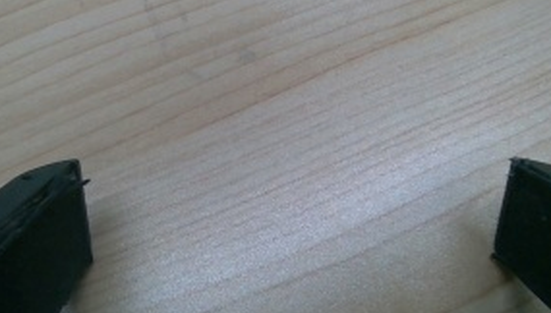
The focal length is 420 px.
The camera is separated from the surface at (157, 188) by 0.10 m.
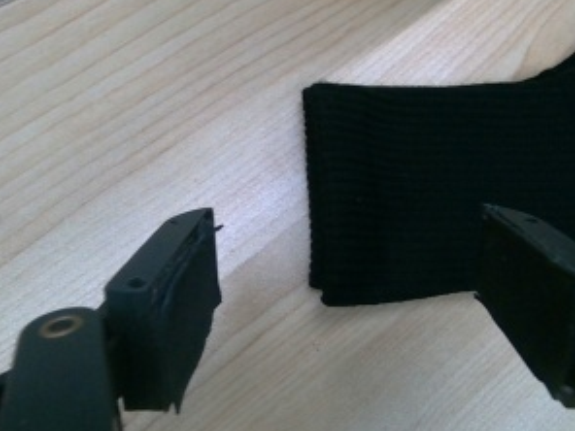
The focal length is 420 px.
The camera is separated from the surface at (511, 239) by 0.08 m.
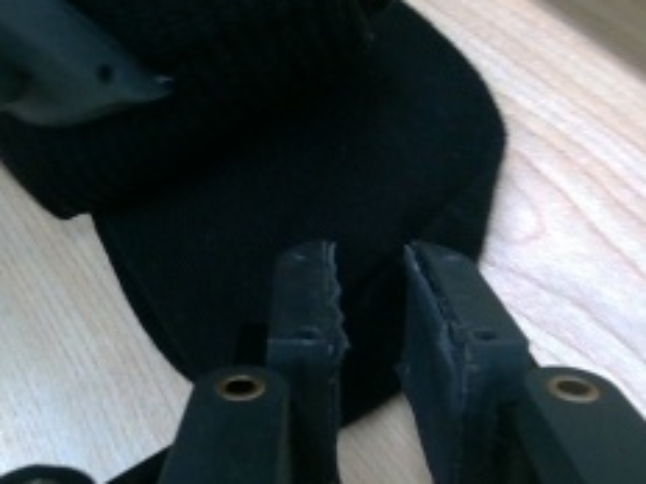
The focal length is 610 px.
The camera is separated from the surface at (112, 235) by 0.13 m.
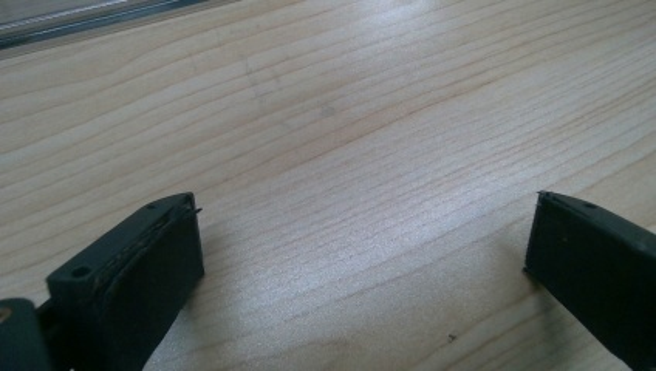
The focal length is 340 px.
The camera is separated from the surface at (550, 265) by 0.08 m.
